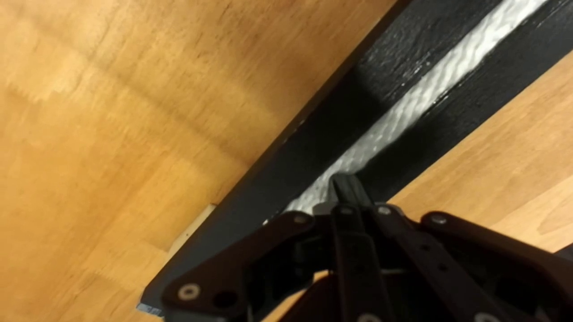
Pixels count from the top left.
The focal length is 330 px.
How much distance separates the camera from the spot at pixel (62, 80)? In centimeters, please. Just the number. 19.6
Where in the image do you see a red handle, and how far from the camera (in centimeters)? not in the image
Can you see whether the black rail at (342, 120) or the spot at pixel (118, 184) is farther from the camera? spot at pixel (118, 184)
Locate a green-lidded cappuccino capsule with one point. no green-lidded cappuccino capsule visible
Which is farther out, the spot at pixel (327, 47) or the spot at pixel (295, 170)? spot at pixel (327, 47)
